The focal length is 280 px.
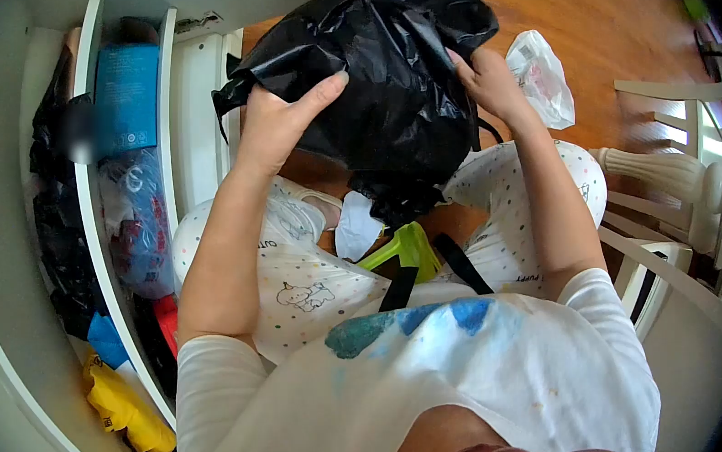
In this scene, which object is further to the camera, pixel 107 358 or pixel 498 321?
pixel 107 358

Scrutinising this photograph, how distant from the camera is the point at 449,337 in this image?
0.235 metres

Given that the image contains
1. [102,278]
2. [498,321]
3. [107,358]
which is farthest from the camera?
[107,358]

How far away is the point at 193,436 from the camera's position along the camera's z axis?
14.4 cm

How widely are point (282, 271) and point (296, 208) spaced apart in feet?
0.593

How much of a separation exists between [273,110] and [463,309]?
24.3 centimetres

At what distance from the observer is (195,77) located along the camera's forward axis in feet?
1.689

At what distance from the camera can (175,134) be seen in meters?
0.554

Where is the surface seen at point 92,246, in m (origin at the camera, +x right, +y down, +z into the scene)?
(-0.339, 0.026, 0.233)

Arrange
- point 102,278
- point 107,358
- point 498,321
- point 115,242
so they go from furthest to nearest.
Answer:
1. point 115,242
2. point 107,358
3. point 102,278
4. point 498,321

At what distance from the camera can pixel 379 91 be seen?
0.245 meters

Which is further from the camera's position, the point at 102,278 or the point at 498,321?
the point at 102,278

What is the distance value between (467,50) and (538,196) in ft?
0.604

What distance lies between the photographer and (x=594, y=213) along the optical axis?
276 millimetres

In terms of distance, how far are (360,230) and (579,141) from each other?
0.743 m

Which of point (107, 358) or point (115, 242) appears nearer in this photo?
point (107, 358)

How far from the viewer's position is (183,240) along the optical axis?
294 millimetres

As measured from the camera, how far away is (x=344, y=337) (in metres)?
0.262

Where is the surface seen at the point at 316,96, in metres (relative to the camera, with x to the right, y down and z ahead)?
(-0.034, -0.104, 0.206)

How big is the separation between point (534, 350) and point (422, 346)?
9.9 centimetres

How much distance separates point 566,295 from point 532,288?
11.3 centimetres

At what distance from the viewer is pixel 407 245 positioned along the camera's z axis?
65.0 cm

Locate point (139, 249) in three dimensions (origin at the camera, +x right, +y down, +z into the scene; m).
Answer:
(-0.401, 0.043, 0.394)
